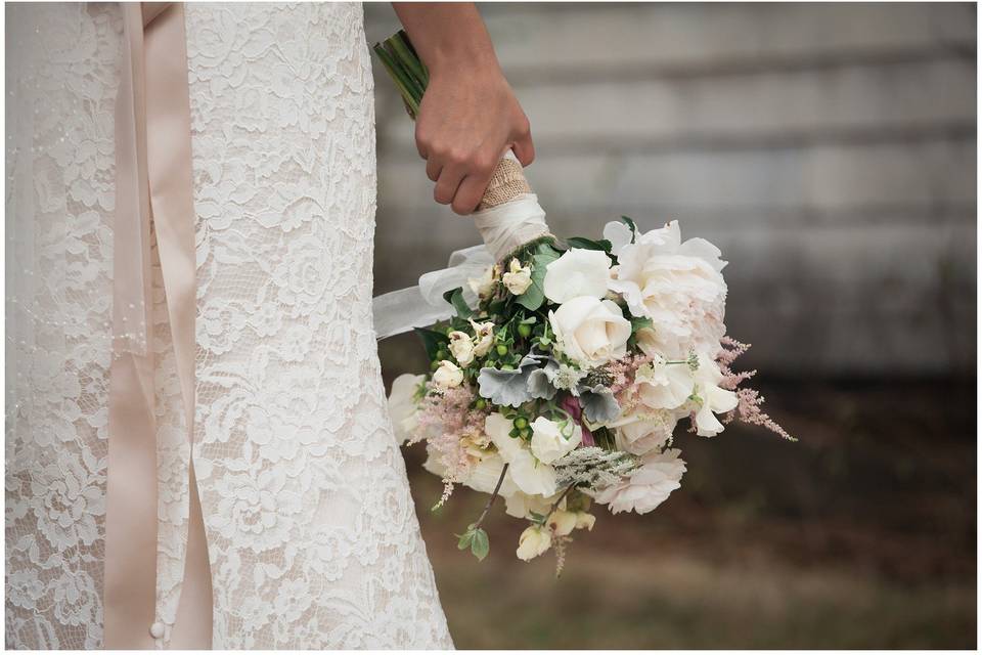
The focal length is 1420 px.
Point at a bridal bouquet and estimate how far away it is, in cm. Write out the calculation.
Pixel: (564, 361)
Edge pixels: (400, 34), (641, 513)
Size in the image = √((641 − 400)² + (513 − 34)²) = 536 px
Real size ≈ 40.0 cm
Depth = focal length × real size ÷ size in the image = 1420 × 40.0 ÷ 536 = 106.0 cm
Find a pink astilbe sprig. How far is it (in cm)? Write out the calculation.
Pixel: (450, 430)
Edge pixels: (445, 501), (448, 389)
Size in the image = √((448 − 445)² + (501 − 389)²) = 112 px
Real size ≈ 8.5 cm
Depth = focal length × real size ÷ size in the image = 1420 × 8.5 ÷ 112 = 107.8 cm
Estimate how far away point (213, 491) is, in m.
0.942
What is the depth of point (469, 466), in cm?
105.9
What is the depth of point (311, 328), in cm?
96.6
